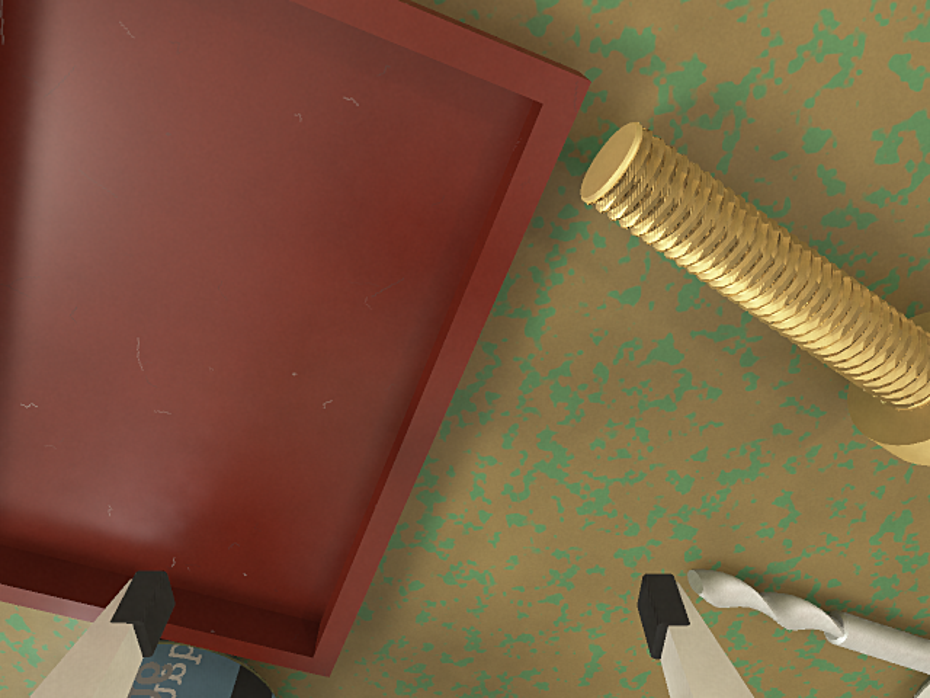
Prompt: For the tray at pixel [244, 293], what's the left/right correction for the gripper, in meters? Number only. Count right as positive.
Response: -0.043

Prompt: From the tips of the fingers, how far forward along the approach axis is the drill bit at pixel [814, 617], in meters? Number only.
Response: 0.047

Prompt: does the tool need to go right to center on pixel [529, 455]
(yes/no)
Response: yes

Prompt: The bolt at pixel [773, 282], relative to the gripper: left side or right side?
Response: right

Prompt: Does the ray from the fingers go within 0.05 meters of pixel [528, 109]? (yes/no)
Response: no

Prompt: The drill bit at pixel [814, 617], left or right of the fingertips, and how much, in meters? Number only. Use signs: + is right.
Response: 0.129

